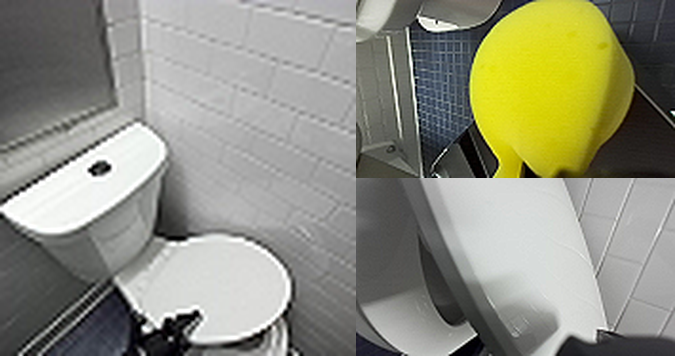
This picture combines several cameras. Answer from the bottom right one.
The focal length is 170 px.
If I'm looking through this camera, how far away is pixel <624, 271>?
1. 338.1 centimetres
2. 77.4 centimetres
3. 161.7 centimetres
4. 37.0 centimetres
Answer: 4
